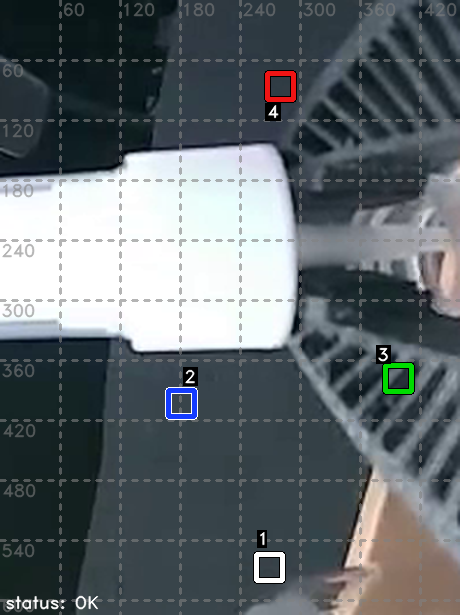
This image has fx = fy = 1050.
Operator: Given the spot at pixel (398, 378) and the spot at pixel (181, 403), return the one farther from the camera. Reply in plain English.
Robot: My answer is the spot at pixel (181, 403).
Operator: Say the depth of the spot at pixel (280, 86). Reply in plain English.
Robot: About 291 millimetres from the camera.
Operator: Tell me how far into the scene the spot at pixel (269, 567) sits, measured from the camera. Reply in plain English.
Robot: Close to 317 millimetres.
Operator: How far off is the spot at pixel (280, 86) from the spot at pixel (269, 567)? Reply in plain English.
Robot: approx 138 millimetres
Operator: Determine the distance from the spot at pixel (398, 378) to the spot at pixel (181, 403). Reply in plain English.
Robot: roughly 239 millimetres
